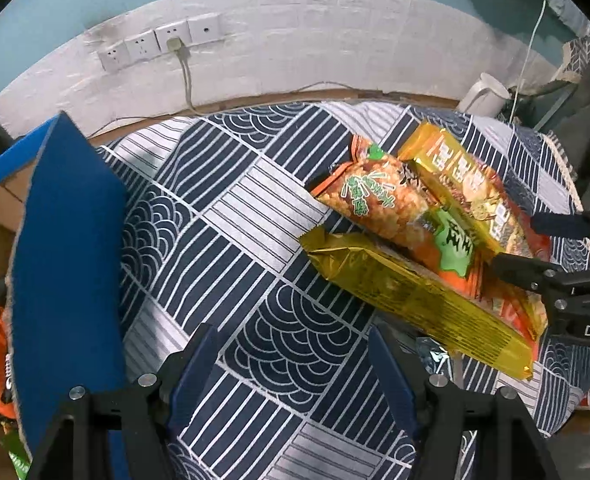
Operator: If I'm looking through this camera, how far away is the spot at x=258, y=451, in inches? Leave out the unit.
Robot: 5.2
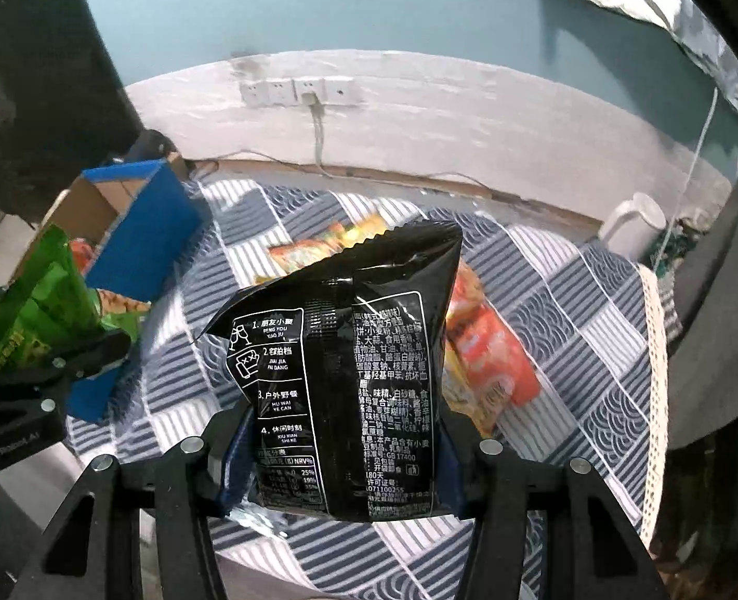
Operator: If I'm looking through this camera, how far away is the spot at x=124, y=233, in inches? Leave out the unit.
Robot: 10.2
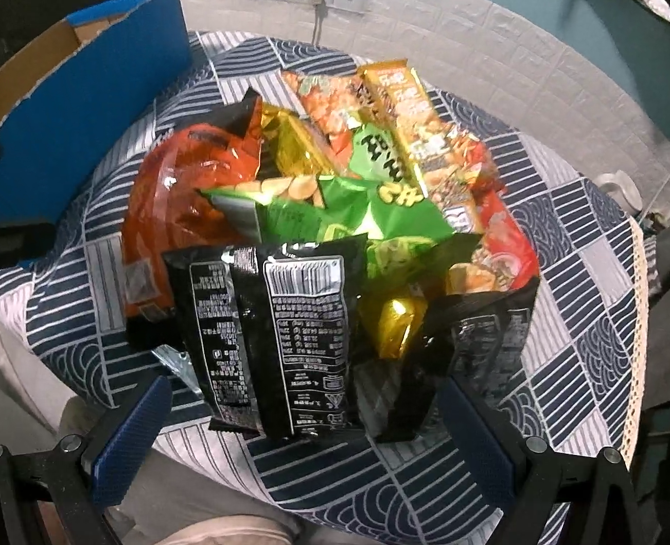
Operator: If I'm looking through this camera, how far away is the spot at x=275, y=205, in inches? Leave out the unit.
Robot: 5.6
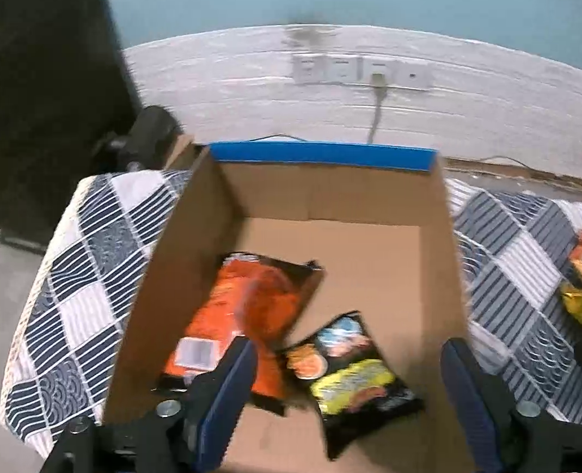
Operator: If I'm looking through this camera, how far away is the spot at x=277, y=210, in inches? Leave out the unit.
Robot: 15.1
